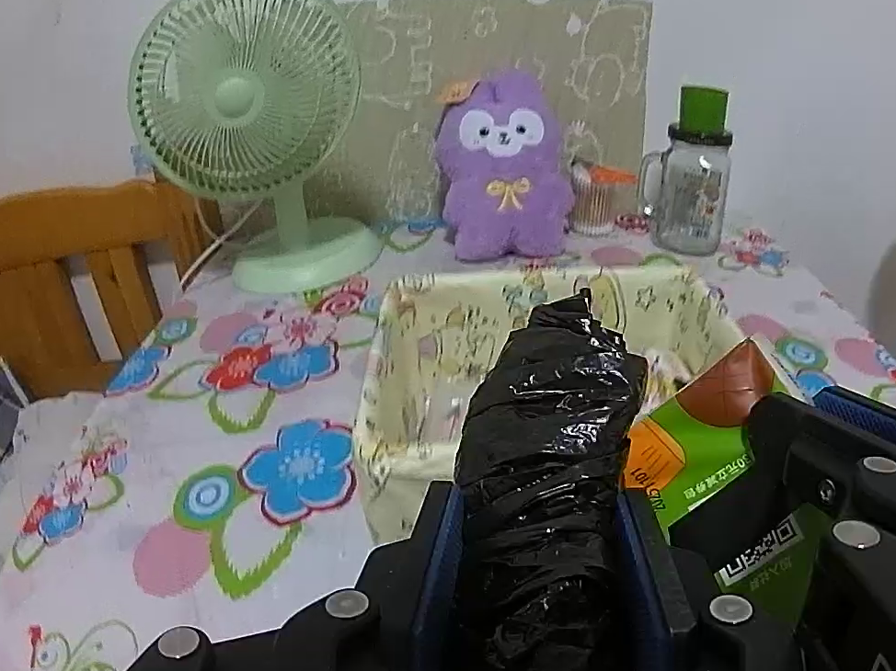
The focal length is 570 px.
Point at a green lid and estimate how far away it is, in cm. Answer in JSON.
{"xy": [703, 107], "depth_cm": 53.8}
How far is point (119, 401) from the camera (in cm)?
38.9
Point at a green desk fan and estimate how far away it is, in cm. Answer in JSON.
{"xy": [243, 81], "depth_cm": 38.2}
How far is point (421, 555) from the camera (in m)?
0.088
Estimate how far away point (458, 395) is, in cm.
37.8
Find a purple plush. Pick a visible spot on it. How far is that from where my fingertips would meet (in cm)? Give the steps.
Where the fingertips would meet: at (531, 500), depth ≈ 13.1 cm
Purple plush: at (499, 148), depth ≈ 57.2 cm
Ahead = object depth − fingertip depth = 57.2 − 13.1 = 44.1 cm
Right of the fingertips ≈ -3.6 cm
Down from the fingertips ≈ -25.1 cm
Total distance = √(ahead² + right² + down²) = √(44.1² + (-3.6)² + (-25.1)²) = 50.9 cm
